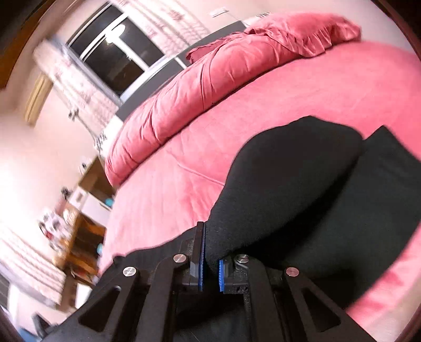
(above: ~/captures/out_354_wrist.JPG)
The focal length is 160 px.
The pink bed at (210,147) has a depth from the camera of 16.7 in.
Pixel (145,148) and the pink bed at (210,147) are 15.6 in apart.
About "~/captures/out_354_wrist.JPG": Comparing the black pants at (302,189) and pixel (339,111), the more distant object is pixel (339,111).
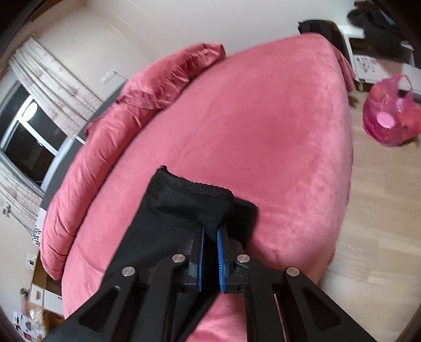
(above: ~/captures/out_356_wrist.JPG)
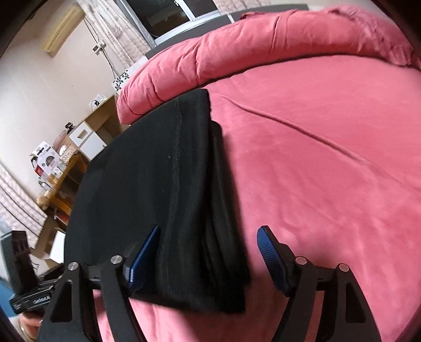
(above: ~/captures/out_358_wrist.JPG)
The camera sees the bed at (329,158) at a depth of 5.0 in.
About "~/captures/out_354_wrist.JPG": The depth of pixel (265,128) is 13.1 in.
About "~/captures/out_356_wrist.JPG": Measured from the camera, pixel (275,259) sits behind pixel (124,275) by 2.6 in.
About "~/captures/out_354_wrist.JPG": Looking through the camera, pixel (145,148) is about 26.8 in away.
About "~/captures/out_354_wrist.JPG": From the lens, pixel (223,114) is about 20.6 in away.
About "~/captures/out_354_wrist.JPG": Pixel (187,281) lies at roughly 2.4 in from the camera.
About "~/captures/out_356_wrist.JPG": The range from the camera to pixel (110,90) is 60.4 in.
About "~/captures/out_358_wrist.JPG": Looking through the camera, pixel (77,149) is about 41.0 in away.
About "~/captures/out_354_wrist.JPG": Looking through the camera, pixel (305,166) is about 4.3 in away.
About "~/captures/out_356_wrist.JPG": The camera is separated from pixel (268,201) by 6.6 in.
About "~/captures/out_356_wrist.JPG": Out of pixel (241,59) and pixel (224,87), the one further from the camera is pixel (241,59).
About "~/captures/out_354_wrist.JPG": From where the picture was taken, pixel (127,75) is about 59.3 in away.
